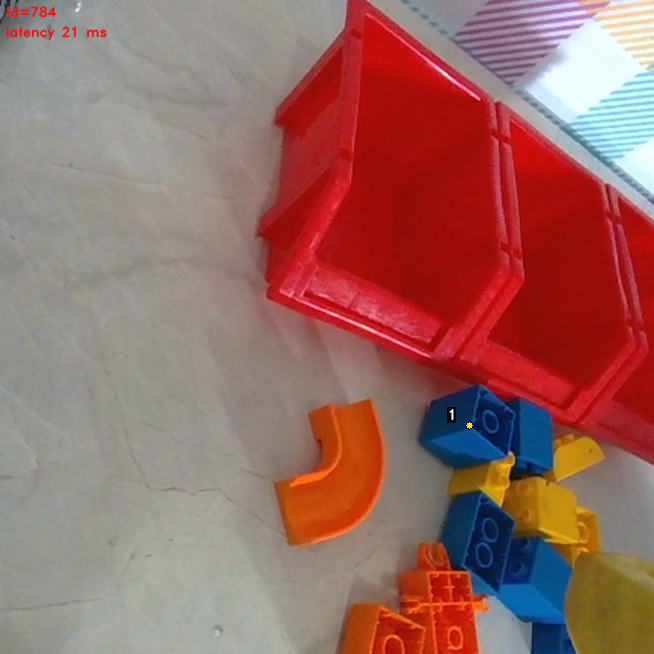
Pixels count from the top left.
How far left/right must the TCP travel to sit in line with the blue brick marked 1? 112 millimeters right
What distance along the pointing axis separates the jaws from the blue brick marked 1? Approximately 208 millimeters
